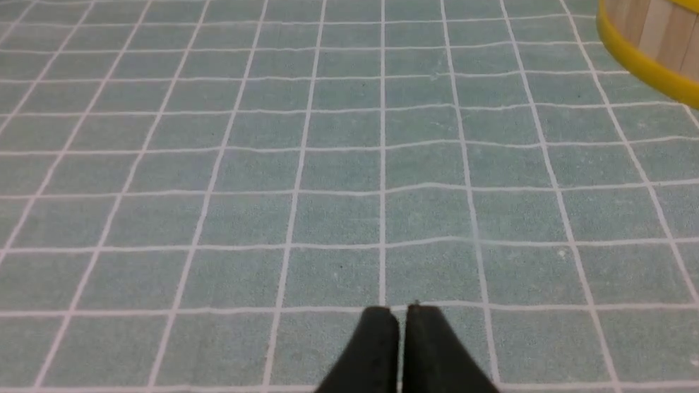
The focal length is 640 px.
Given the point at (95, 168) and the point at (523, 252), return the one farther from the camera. the point at (95, 168)
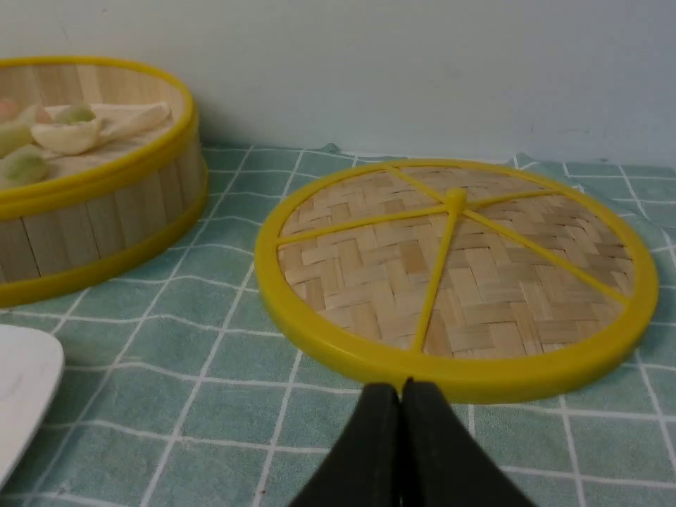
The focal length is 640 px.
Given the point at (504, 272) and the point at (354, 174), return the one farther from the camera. the point at (354, 174)
